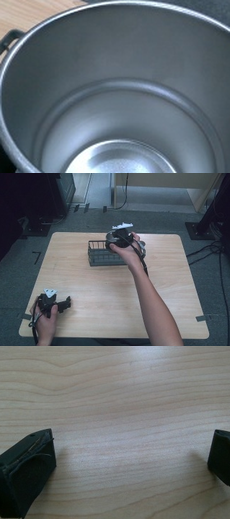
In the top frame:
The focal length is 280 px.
is the steel cup near (136, 135) nearer to camera compared to the spot at (53, 39)
True or false?
False.

Distance between the spot at (53, 39) and the steel cup near (136, 135) please
2.4 in.

i need the depth for the spot at (104, 141)
4.9 in.

How far from the camera would you say the spot at (184, 168) is?
4.4 in.

